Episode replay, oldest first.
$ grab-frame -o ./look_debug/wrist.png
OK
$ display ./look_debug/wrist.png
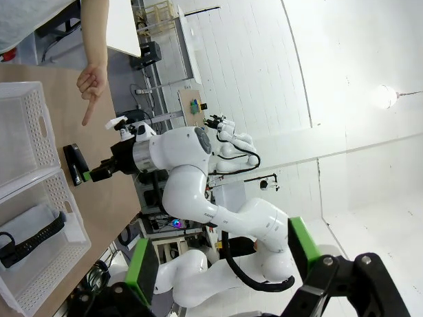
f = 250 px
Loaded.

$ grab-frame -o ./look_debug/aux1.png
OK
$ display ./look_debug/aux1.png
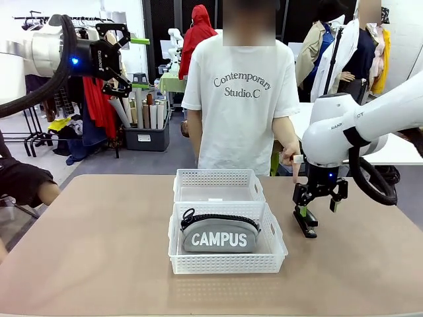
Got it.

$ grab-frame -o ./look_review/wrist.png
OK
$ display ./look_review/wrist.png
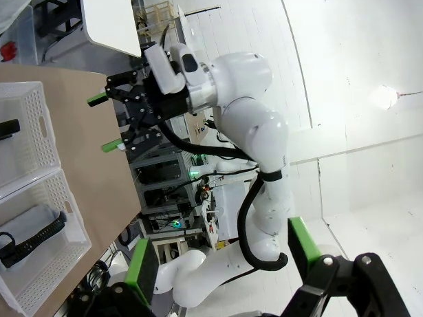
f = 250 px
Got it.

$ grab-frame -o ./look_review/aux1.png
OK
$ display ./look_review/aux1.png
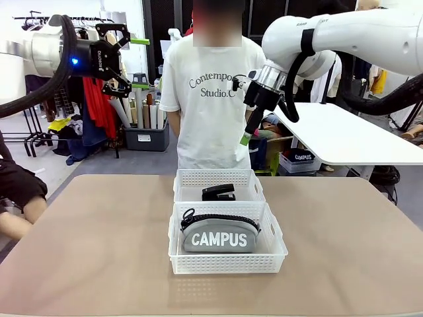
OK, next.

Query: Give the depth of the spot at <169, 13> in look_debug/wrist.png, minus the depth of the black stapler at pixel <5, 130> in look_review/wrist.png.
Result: 3.23 metres
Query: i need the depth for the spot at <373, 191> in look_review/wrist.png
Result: about 4.21 metres
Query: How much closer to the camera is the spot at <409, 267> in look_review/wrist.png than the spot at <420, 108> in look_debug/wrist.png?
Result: 1.19 metres
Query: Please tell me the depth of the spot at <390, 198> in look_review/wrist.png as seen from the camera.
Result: about 4.19 metres
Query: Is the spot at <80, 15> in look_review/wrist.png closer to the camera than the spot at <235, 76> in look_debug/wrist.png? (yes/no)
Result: yes
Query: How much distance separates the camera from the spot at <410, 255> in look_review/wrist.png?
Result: about 2.65 metres
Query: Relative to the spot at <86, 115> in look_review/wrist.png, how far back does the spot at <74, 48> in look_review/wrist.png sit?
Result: about 0.32 metres
